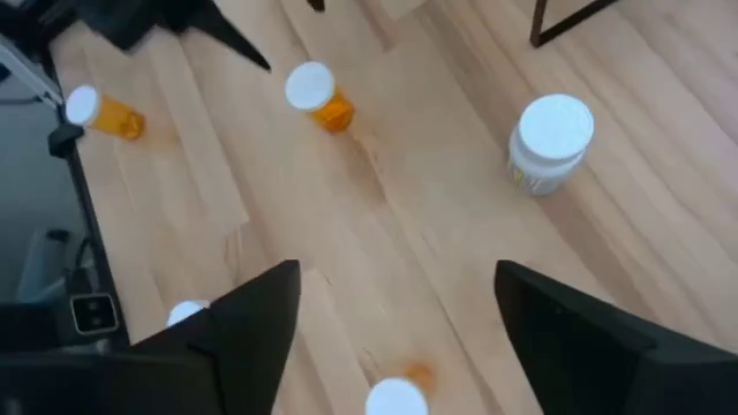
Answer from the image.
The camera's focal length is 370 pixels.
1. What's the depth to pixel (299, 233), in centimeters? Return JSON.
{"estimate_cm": 37.9}
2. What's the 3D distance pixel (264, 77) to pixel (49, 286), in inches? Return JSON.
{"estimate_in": 64.3}
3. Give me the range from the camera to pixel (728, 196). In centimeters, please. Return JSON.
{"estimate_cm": 28.0}
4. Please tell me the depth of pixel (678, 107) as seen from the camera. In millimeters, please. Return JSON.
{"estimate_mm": 298}
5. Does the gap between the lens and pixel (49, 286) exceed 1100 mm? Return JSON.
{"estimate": true}
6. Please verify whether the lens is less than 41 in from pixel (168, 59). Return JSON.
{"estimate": true}
